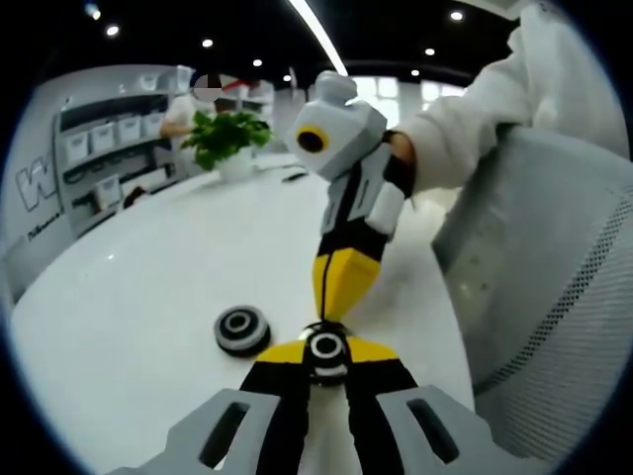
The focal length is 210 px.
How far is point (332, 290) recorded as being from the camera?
127 mm

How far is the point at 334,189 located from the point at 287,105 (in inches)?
214.78

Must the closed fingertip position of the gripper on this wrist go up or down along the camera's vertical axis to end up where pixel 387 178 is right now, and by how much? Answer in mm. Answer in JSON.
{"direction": "up", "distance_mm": 103}

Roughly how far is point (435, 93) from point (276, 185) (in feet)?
17.711

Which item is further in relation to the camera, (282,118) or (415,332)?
(282,118)

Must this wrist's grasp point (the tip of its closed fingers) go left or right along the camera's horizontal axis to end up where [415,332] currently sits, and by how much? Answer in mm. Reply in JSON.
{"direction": "right", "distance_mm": 71}

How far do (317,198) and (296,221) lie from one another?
0.125 m

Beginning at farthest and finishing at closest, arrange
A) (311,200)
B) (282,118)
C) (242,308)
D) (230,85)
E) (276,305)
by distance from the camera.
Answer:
(282,118), (230,85), (311,200), (276,305), (242,308)

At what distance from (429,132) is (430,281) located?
0.504 ft

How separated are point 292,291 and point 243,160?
695 millimetres

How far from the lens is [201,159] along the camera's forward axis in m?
0.650

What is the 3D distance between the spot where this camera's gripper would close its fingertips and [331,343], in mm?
11

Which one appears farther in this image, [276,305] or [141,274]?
[141,274]

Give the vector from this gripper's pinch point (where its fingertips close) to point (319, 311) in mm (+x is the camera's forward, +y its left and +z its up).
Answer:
(23, 5, 12)

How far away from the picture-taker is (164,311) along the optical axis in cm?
16.7

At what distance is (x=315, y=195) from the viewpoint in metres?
0.474

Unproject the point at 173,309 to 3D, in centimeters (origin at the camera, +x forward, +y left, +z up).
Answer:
(17.1, 15.3, -6.8)

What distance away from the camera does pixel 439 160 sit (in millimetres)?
179

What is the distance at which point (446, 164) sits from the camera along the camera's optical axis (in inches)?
7.15

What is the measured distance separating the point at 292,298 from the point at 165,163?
3071 mm

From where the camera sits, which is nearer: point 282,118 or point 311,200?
point 311,200

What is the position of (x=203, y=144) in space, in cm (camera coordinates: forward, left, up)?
(61.6, 42.9, 35.6)

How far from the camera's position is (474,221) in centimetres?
21.3

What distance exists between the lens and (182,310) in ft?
0.562

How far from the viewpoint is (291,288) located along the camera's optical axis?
7.92 inches

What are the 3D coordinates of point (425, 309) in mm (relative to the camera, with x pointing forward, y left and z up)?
(163, -92, -58)

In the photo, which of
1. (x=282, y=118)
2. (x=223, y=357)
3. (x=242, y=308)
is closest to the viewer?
(x=223, y=357)
